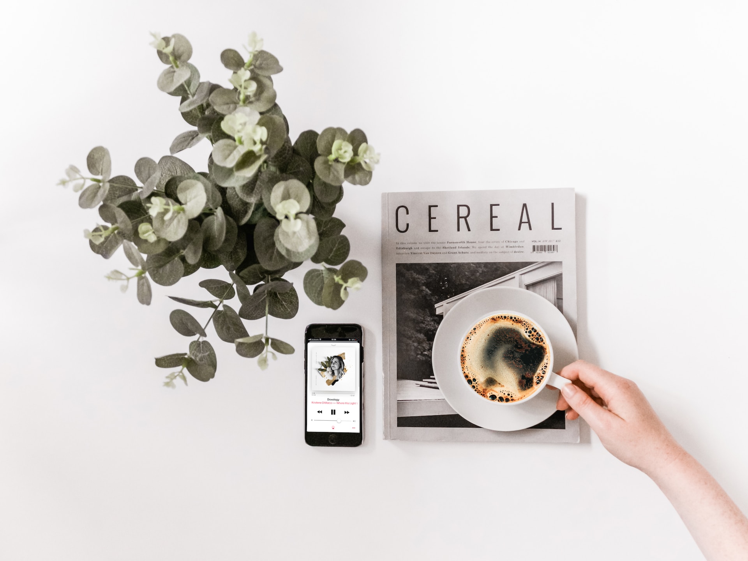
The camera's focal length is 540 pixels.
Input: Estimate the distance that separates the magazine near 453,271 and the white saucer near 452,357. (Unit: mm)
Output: 96 mm
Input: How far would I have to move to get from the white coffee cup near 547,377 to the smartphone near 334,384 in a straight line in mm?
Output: 234 mm
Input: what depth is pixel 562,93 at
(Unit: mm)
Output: 599 mm
